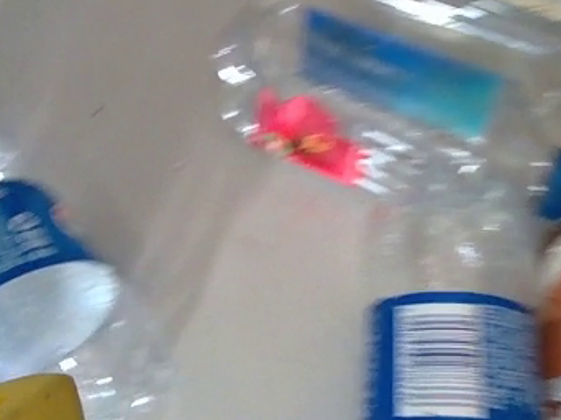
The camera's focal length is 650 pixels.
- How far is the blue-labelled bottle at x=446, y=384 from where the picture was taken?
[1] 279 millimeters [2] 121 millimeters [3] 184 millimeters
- [3] 184 millimeters
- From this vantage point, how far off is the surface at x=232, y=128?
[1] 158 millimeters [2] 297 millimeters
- [2] 297 millimeters
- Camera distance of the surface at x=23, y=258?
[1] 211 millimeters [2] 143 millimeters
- [1] 211 millimeters
